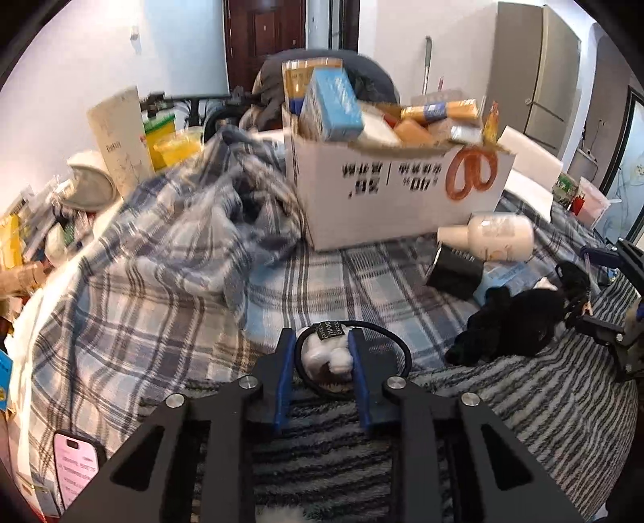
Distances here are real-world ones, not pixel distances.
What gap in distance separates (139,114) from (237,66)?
385.5 centimetres

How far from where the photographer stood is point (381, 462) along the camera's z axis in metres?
0.07

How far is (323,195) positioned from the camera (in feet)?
0.55

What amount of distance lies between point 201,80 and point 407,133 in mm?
2541

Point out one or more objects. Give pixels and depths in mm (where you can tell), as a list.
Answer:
- plaid cloth (169, 289): 157 mm
- pink-screened phone (76, 462)
- black hair tie (393, 338)

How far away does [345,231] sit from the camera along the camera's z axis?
19.7 centimetres

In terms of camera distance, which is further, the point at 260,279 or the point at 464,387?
the point at 260,279

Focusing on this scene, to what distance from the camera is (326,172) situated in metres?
0.15

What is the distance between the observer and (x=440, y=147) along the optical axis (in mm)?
156

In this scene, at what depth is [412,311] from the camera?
0.567ft

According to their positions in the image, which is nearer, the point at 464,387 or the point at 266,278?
the point at 464,387

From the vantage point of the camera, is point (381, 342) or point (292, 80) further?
point (292, 80)

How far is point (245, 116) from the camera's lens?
2.217 ft

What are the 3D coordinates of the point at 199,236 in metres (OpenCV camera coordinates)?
(-0.095, -0.027, 0.174)

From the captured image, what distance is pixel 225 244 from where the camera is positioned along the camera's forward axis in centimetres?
13.5

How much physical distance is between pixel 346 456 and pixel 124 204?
364 mm

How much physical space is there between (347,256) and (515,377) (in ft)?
0.51

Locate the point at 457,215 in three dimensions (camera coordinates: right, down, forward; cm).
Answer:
(13.5, -5.6, 21.5)
